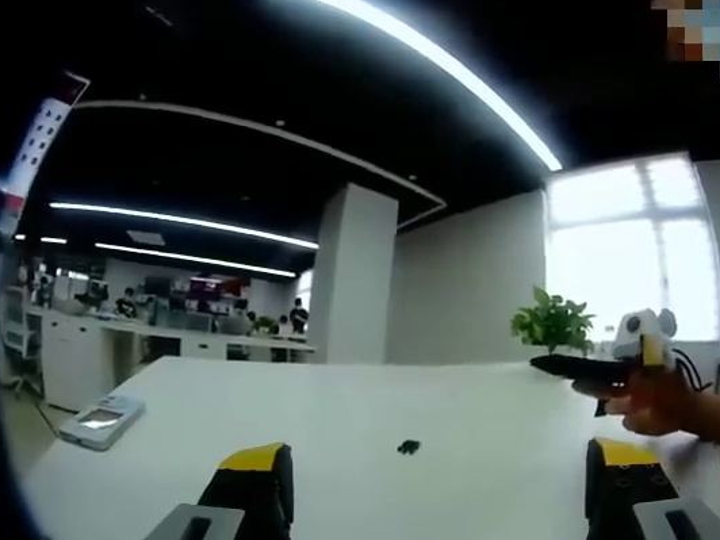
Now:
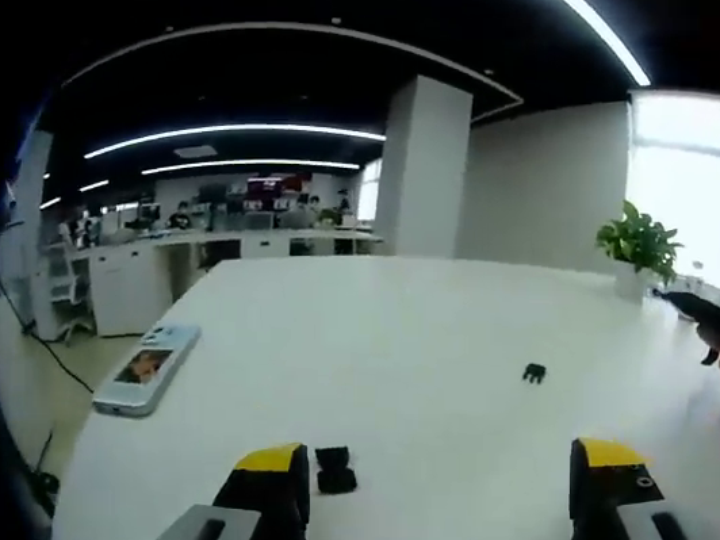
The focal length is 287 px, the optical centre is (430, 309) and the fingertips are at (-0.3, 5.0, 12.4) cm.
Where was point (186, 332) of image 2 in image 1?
[134, 403]
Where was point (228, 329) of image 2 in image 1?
[171, 408]
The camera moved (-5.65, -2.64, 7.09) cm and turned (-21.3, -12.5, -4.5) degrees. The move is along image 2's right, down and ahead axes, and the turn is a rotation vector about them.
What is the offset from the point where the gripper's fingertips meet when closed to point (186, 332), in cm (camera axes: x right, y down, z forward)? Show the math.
Match in image 1: (134, 403)
Lens distortion: too large to triangulate
Depth ≈ 20.8 cm
Right of the camera ≈ -24.5 cm
Down from the camera ≈ 2.3 cm
From the fingertips = (right, down, depth) - fingertips = (-24.5, 2.3, 20.8) - (-0.3, 5.0, 12.4) = (-24.2, -2.7, 8.4) cm
If I closed now, would that point be between the fingertips? no
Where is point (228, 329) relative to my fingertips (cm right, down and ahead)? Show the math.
Match in image 1: (171, 408)
Lens distortion: too large to triangulate
Depth ≈ 25.2 cm
Right of the camera ≈ -21.9 cm
Down from the camera ≈ 2.2 cm
From the fingertips = (right, down, depth) - fingertips = (-21.9, 2.2, 25.2) - (-0.3, 5.0, 12.4) = (-21.6, -2.8, 12.8) cm
If I closed now, would that point be between the fingertips? no
